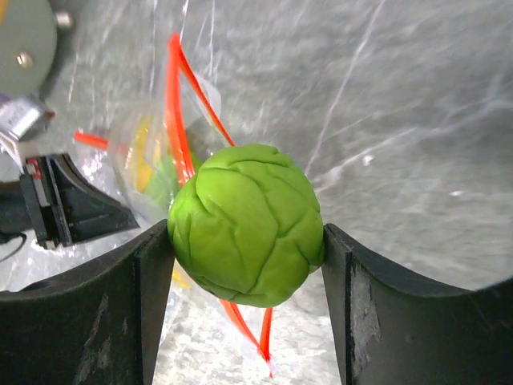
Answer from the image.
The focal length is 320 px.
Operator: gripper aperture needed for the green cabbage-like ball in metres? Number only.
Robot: 0.064
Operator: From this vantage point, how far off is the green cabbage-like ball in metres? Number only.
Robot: 0.120
